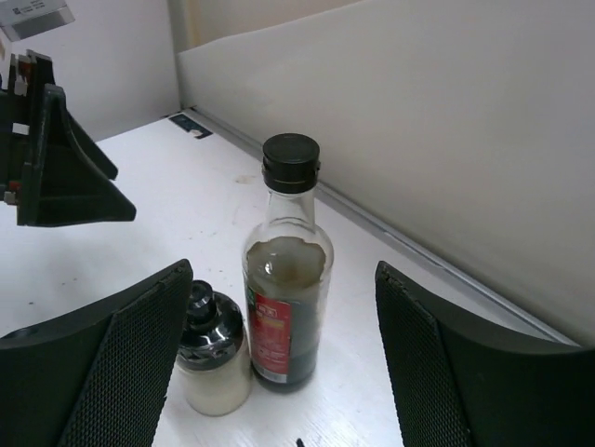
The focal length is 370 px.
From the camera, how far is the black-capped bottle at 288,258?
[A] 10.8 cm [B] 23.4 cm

B

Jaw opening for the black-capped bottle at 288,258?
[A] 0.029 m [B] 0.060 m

B

